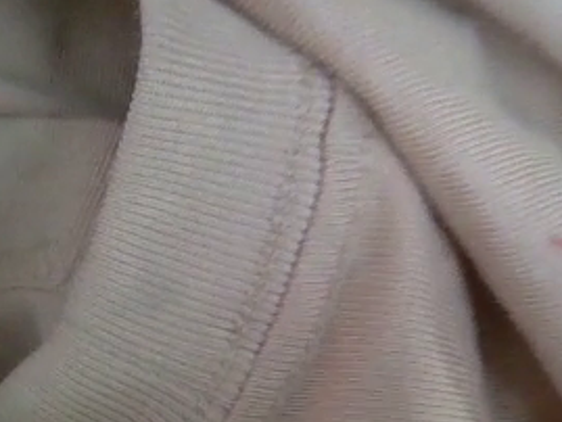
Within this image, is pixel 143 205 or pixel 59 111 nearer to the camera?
pixel 143 205

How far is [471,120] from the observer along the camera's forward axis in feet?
0.320

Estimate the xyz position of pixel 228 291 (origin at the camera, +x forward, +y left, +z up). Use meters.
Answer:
(0.091, 0.006, -0.009)

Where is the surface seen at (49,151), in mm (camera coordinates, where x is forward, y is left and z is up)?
(113, 31, 8)

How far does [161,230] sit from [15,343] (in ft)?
0.102

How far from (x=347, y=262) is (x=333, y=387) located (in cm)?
1.5

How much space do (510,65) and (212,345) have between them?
2.26 inches

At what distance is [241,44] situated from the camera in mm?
99

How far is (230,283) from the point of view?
0.091 m

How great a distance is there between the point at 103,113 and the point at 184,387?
4.3 cm

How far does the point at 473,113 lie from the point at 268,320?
3.4 cm

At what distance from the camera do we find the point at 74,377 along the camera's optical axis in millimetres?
90

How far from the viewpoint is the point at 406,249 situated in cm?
9.6

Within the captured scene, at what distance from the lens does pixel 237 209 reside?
0.304ft

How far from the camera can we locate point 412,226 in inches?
3.83

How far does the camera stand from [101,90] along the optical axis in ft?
0.376

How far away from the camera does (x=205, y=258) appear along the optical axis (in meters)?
0.091

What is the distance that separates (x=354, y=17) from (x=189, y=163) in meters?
0.026

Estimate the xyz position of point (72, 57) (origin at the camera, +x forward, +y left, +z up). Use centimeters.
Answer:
(11.5, 2.8, 2.0)
